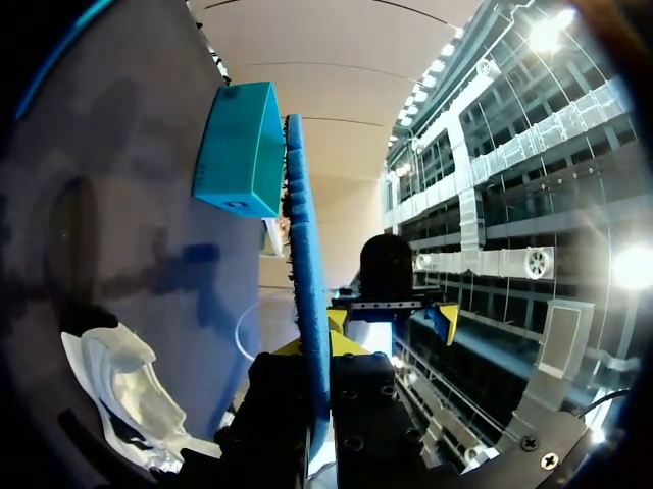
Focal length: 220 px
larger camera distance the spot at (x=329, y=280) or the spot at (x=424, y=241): spot at (x=424, y=241)
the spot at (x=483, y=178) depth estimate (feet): 10.8
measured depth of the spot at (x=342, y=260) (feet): 8.2
